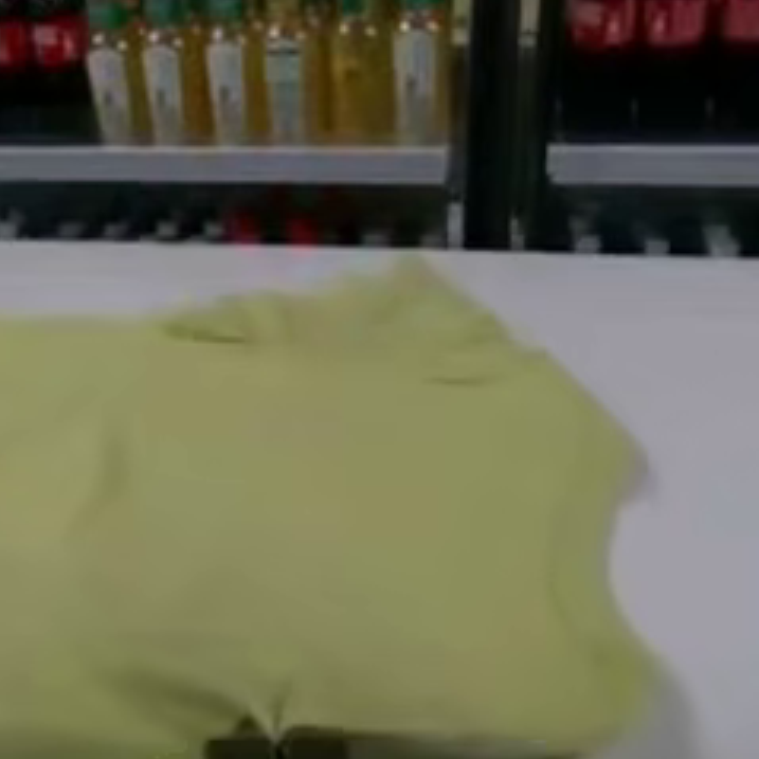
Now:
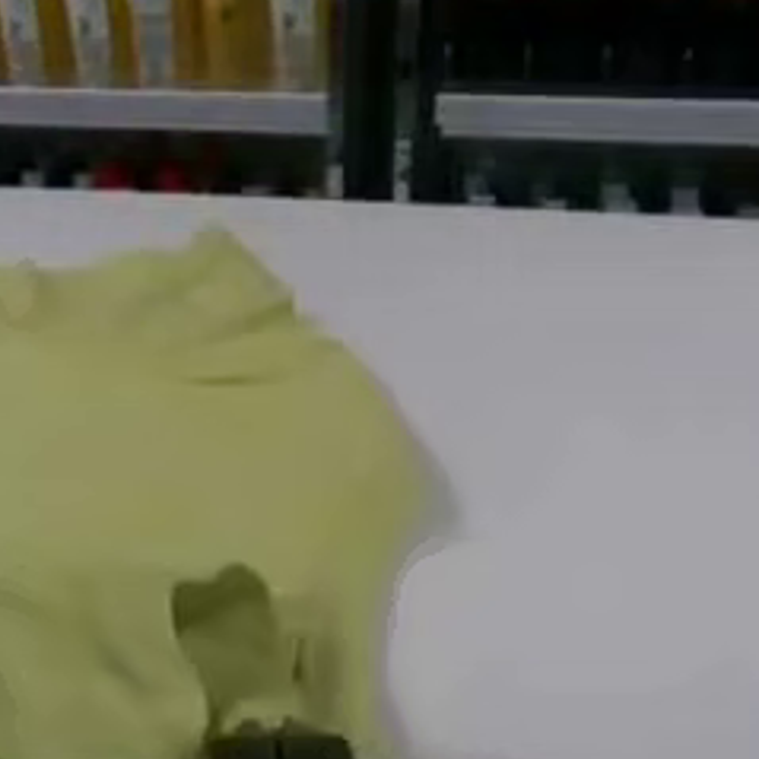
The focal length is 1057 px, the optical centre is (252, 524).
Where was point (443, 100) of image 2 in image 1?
[553, 151]
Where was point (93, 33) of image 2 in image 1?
[231, 98]
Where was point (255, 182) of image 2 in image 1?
[374, 229]
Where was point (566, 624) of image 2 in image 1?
[701, 589]
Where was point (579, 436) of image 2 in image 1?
[703, 447]
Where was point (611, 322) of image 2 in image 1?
[726, 353]
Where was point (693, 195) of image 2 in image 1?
out of view
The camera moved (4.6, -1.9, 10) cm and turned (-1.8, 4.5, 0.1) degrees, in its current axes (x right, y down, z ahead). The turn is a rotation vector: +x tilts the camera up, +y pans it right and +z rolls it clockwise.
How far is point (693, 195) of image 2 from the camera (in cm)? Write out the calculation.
Match in image 1: out of view, so can't triangulate
Estimated depth ≈ 118.0 cm
